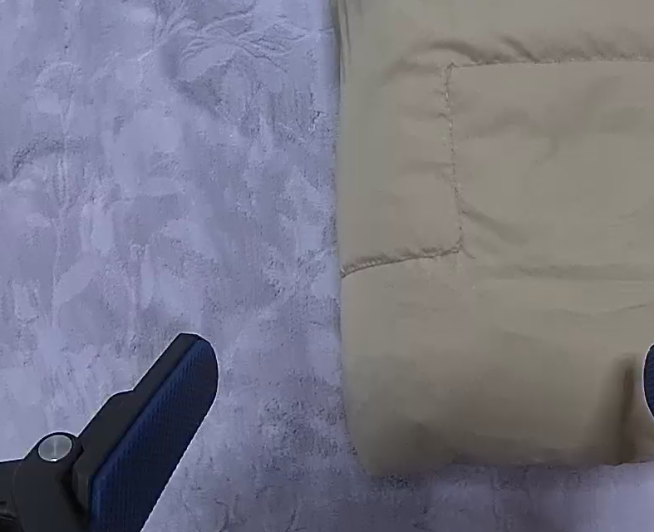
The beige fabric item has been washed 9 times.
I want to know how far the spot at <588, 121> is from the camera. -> It's 12.9 cm away.
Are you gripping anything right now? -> No, my jaws are open and there's nothing held between them that I can see.
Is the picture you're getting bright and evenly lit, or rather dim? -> It's rather dim, with soft shadows toward the bottom.
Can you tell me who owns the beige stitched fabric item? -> No, I can't tell who owns it from the photo.
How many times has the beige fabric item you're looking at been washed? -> 9 times
